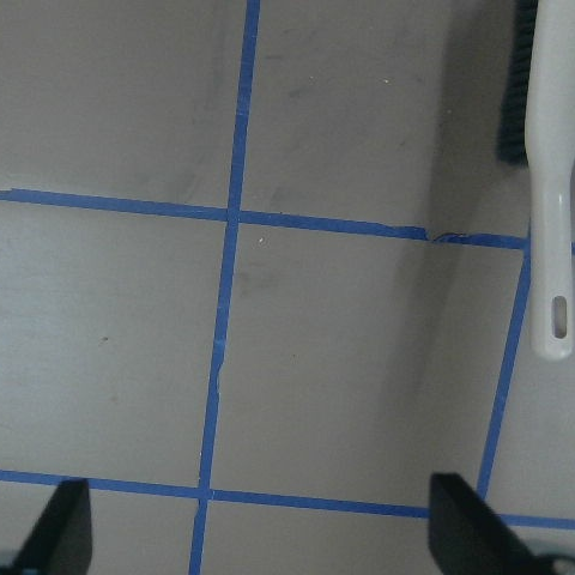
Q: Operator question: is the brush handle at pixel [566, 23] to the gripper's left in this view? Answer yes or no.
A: no
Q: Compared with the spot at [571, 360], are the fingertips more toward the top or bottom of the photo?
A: bottom
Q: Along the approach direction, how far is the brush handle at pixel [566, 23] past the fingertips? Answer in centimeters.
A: 22.0
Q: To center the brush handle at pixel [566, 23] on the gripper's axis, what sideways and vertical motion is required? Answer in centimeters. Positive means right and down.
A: [21.1, -20.8]
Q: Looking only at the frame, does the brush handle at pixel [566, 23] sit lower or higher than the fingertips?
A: higher
